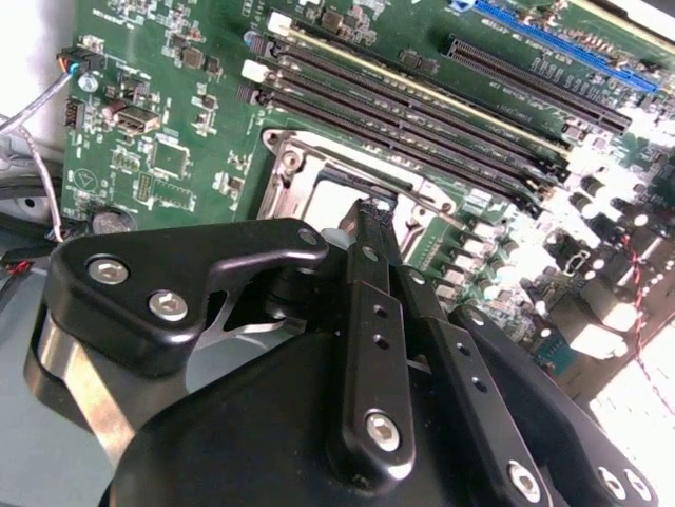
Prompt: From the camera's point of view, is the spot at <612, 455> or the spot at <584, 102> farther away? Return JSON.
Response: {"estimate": "spot at <584, 102>"}

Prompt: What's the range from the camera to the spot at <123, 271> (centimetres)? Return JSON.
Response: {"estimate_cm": 7.3}

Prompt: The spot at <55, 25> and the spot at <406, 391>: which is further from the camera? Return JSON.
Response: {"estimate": "spot at <55, 25>"}

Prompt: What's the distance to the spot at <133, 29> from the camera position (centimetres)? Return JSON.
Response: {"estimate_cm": 18.0}

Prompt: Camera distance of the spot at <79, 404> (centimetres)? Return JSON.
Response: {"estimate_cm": 7.1}

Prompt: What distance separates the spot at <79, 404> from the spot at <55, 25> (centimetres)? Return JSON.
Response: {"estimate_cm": 20.0}

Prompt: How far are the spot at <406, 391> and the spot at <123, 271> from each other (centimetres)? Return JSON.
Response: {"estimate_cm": 5.4}

